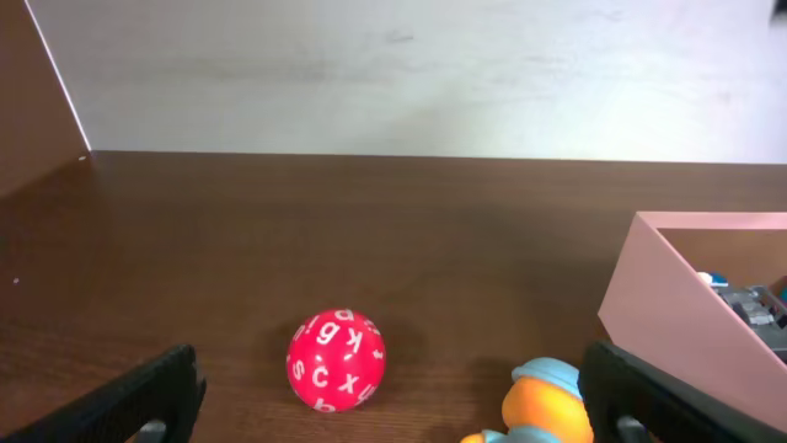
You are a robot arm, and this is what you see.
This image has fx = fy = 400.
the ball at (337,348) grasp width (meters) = 0.06
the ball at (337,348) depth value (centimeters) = 23
